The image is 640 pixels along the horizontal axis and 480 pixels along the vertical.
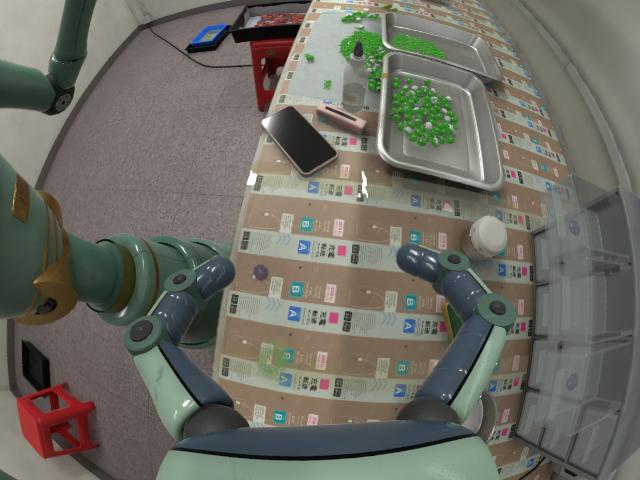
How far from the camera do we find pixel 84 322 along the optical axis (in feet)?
3.416

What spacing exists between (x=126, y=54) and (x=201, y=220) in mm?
2584

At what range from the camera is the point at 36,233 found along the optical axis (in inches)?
5.66

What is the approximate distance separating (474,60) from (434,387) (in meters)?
0.831

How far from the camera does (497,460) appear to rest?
271mm

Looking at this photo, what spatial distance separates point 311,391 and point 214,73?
6.494ft

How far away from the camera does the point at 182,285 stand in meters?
0.069

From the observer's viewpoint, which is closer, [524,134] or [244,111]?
[524,134]

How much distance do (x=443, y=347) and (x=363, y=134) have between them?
0.389 m

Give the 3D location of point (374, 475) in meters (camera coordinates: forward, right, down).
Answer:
(0.020, 0.006, 0.027)

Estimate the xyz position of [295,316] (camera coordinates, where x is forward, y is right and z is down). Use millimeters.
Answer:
(363, -36, 111)

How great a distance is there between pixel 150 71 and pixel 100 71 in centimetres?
92.8

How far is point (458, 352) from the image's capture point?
0.145ft

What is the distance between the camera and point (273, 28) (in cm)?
86.2

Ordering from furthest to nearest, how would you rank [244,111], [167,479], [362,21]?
[244,111] > [362,21] > [167,479]

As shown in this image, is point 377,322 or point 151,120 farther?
point 151,120

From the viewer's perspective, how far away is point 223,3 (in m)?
1.777

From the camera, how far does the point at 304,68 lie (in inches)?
19.68

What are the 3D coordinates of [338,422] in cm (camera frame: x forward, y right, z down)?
(31.7, 2.8, 27.1)

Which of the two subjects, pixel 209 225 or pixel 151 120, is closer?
pixel 209 225

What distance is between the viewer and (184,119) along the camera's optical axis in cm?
137.3

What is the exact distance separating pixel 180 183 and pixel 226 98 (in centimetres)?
63.5

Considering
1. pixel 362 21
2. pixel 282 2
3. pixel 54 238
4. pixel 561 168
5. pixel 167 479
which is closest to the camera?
pixel 167 479
